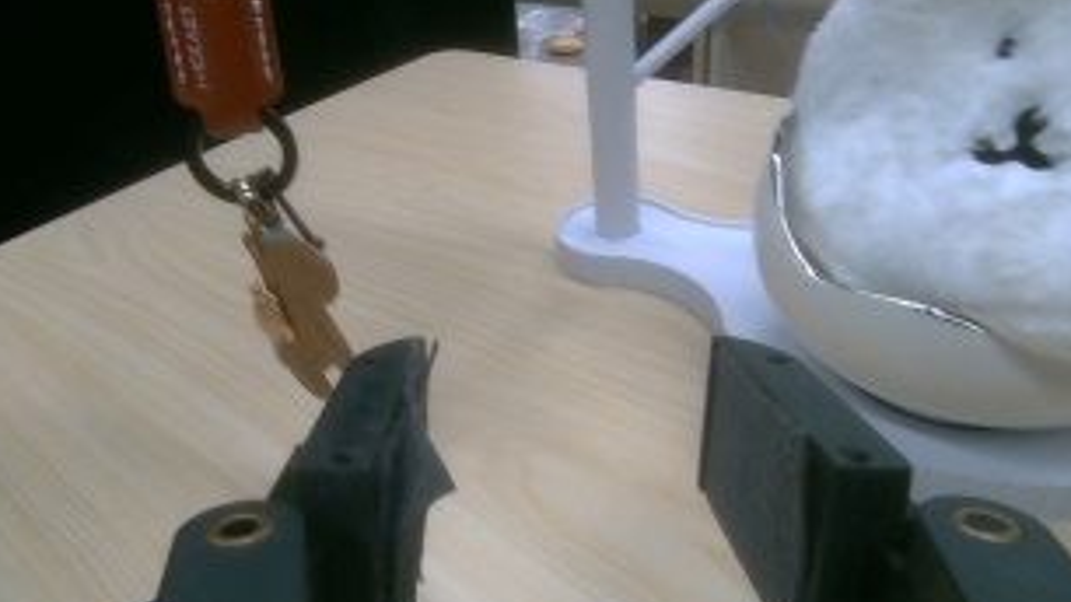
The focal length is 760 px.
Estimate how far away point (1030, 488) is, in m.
0.212
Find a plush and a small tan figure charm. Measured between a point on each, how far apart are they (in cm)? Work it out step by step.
Plush: at (1013, 169), depth: about 18.1 cm
Small tan figure charm: at (295, 288), depth: about 19.6 cm
Gap across the image: about 17.7 cm
Depth gap = 19.6 - 18.1 = 1.5 cm
Total distance = sqrt(gap across the image^2 + depth gap^2) = sqrt(17.7^2 + 1.5^2) = 17.8 cm
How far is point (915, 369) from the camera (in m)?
0.201
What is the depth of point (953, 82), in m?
0.198
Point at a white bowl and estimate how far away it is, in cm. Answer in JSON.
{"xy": [911, 351], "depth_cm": 19.9}
